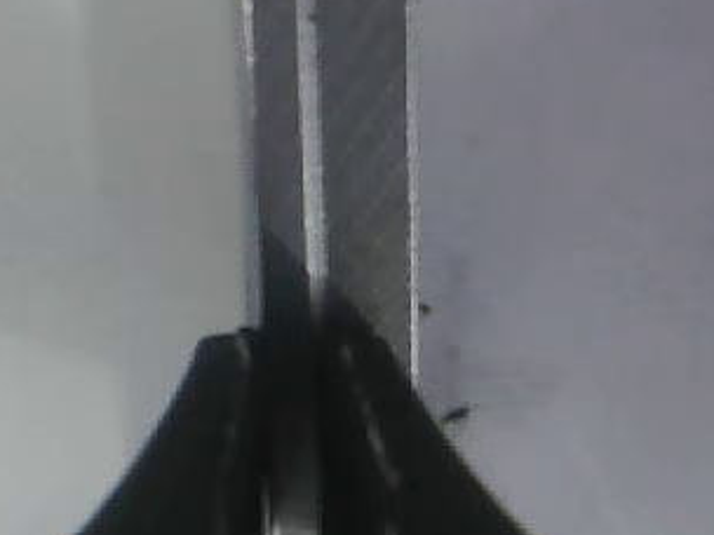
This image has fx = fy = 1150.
(1) Quick one: depth of the spot at pixel [438, 146]? A rough figure will do. Spell it out.
Solution: twelve centimetres
(2) How far away does the spot at pixel [34, 482] sit from the point where this was shot? A rough figure will do. Spell it out.
Solution: fourteen centimetres
(3) In this picture, how far from the camera is the spot at pixel [184, 92]? A rough figure will do. Spell it out.
Solution: eleven centimetres
(4) Report the point-to-point distance between the spot at pixel [34, 482] and the spot at pixel [475, 8]. A rough figure will do. Spell it out.
Solution: eight centimetres
(5) Where along the depth axis is the spot at pixel [475, 8], counting from the camera? A rough figure will do. Spell it out.
Solution: eleven centimetres
(6) How much distance separates the camera from the spot at pixel [496, 461]? A rough figure will do. Spell it out.
Solution: thirteen centimetres
(7) What depth does the camera see the spot at pixel [71, 19] at? A rough figure will do. Spell it out.
Solution: eleven centimetres
